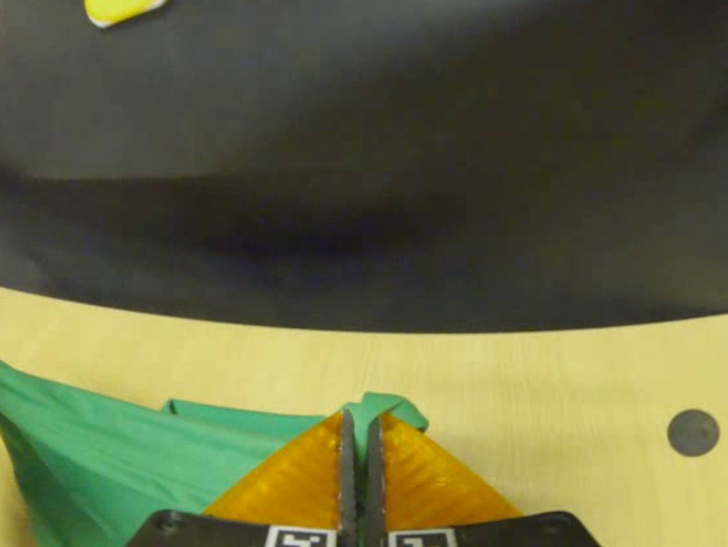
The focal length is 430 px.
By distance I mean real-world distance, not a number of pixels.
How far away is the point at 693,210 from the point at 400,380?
29.9cm

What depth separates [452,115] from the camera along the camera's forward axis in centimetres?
26.2

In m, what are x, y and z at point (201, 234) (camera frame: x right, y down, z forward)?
(-0.164, -0.042, 0.401)

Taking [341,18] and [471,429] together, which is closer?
[341,18]

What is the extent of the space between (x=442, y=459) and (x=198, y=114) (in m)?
0.319

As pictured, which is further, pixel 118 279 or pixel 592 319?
pixel 118 279

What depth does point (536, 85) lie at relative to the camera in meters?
0.230

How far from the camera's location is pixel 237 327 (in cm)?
41.6

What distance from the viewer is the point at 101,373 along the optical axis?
1.204 feet

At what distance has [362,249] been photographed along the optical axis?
374 millimetres

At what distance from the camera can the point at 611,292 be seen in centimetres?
34.6

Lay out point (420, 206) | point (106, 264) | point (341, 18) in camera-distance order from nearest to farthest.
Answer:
1. point (341, 18)
2. point (420, 206)
3. point (106, 264)

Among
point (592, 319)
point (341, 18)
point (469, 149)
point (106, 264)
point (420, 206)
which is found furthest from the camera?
point (106, 264)

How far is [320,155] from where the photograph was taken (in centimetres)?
30.6

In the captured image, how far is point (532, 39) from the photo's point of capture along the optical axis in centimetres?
20.5

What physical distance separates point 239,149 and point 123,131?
0.127m

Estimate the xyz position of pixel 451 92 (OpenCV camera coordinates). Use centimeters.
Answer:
(5.8, -13.4, 24.7)

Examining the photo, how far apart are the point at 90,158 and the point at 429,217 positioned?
34.5 centimetres

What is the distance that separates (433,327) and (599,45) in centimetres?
33.2

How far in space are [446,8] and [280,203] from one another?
22.3 cm

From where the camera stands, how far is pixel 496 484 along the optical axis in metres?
0.256

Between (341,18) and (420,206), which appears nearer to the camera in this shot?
(341,18)

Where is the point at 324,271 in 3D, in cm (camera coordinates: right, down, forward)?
(-3.8, -0.2, 40.6)
